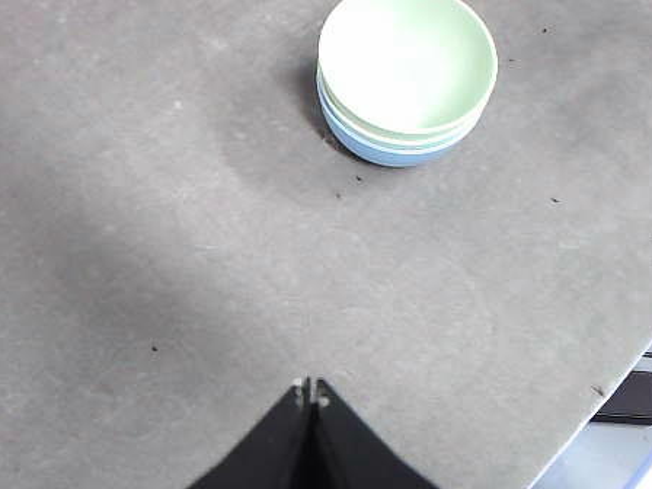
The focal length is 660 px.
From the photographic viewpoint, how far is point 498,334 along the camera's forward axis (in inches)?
20.20

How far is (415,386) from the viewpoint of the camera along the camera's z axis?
48.8 centimetres

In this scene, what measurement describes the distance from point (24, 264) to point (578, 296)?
434 mm

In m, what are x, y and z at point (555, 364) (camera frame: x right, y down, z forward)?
(0.174, 0.092, 0.506)

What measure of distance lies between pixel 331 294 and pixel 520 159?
0.706ft

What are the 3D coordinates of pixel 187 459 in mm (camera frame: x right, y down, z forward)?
(-95, 148, 447)

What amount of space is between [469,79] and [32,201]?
38.0cm

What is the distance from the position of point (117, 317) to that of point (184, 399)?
8.1 cm

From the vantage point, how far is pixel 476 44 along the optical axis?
586 mm

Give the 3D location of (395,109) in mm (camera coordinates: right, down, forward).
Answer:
(62, -120, 599)

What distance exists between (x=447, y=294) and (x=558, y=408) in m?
0.116

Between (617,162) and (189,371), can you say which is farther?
(617,162)

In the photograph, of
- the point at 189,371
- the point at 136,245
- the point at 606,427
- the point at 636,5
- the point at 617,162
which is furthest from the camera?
the point at 606,427

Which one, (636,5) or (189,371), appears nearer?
(189,371)

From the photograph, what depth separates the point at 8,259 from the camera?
501 mm

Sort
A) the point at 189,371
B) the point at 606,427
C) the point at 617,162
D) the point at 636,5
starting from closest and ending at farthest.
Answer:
the point at 189,371 < the point at 617,162 < the point at 636,5 < the point at 606,427

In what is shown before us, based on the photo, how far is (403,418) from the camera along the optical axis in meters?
0.476

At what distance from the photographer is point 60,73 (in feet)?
1.908

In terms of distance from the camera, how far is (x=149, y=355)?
0.477m

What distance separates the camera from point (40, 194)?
52.8 cm

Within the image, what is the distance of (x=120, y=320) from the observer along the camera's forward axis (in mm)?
487

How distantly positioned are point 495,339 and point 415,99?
231 mm

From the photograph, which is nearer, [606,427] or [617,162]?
[617,162]
